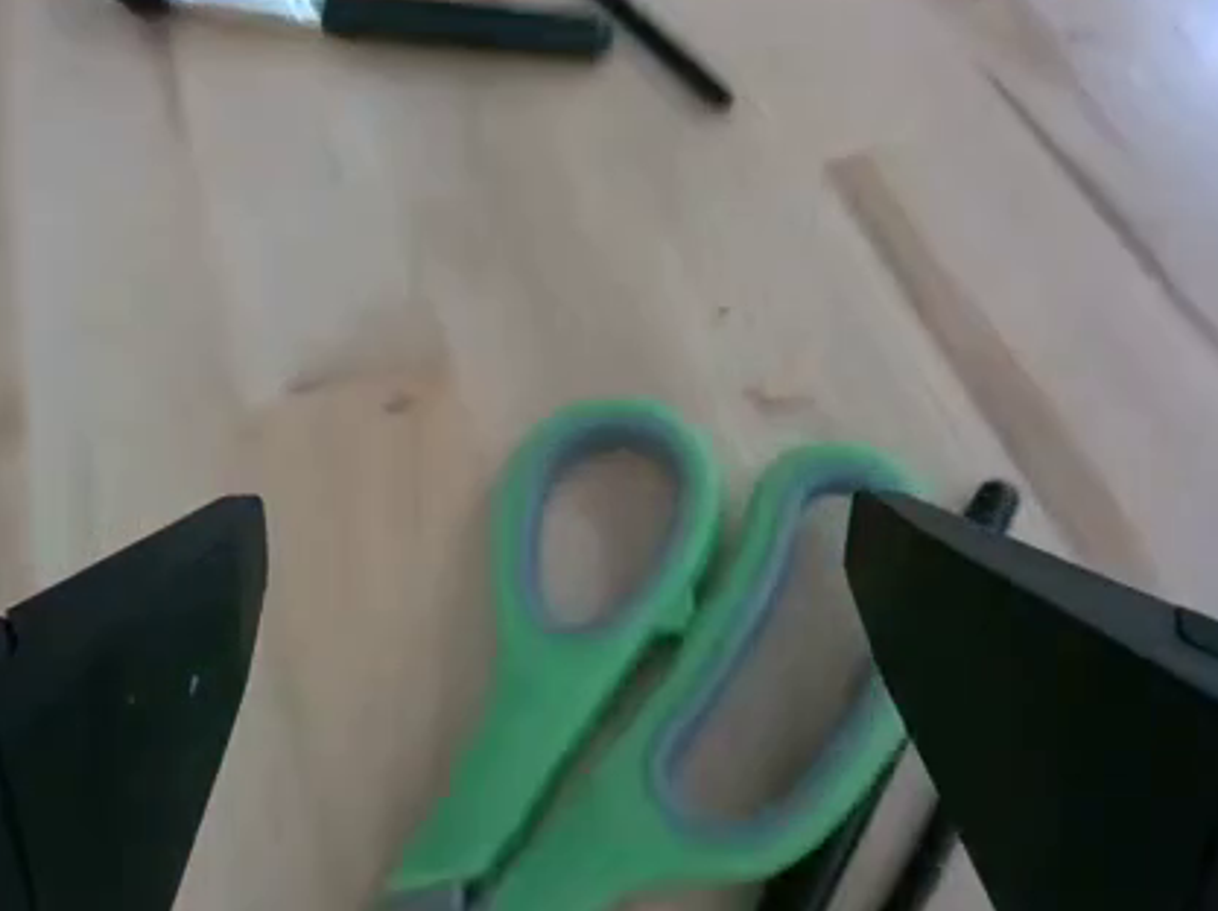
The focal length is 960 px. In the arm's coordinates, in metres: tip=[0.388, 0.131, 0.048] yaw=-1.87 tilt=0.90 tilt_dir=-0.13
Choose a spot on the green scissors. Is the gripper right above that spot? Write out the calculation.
Green scissors: at (623, 842)
Spot straight below the gripper: (623, 646)
Gap right in the picture ≈ -0.002 m
Gap up in the picture ≈ -0.028 m
Picture right, in the arm's axes = (cos(yaw), sin(yaw)) = (cos(-1.87), sin(-1.87)) = (-0.295, -0.956)
Picture up, in the arm's axes = (-sin(yaw), cos(yaw)) = (0.956, -0.295)
Move = gap right × picture right + gap up × picture up = -0.002 × (-0.295, -0.956) + (-0.028) × (0.956, -0.295) = (-0.026, 0.010) m
Goal = tip + move = (0.388, 0.131) + (-0.026, 0.010) = (0.362, 0.141) m
Length of the move = √((-0.026)² + 0.010²) = 0.028 m
Lined up (within 0.02 m)? 0.028 ≥ 0.02, so no
